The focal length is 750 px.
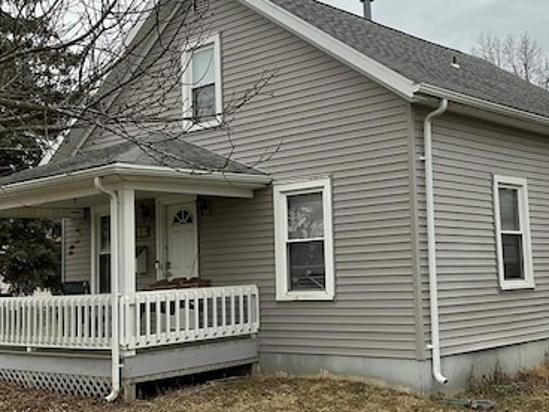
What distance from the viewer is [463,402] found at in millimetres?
8792

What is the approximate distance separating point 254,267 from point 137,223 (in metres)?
2.70

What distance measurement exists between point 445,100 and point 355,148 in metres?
1.38

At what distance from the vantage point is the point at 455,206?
996 centimetres

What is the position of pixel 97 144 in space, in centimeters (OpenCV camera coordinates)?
(-326, -115, 1437)

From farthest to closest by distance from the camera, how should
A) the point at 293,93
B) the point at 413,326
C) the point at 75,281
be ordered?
1. the point at 75,281
2. the point at 293,93
3. the point at 413,326

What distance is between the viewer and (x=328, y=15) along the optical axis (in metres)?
12.6

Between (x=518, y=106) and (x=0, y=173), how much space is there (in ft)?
28.3

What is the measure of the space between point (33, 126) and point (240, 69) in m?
7.14

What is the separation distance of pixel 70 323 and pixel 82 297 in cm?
42

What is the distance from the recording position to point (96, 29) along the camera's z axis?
5183 millimetres

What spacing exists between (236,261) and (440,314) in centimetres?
342

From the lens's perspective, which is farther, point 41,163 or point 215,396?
point 41,163

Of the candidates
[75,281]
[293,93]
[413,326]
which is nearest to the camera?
[413,326]

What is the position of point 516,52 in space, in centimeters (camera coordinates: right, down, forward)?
(1221, -772, 3695)

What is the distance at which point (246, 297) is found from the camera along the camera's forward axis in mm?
10917

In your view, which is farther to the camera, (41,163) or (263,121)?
(41,163)

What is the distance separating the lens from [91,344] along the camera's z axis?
32.8 feet

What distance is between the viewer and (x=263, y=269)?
11114mm

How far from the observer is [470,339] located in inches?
387

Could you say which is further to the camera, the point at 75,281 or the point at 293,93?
the point at 75,281

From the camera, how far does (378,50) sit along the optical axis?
1098cm

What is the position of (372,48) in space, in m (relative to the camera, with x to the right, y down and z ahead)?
(1.42, -2.29, 10.83)
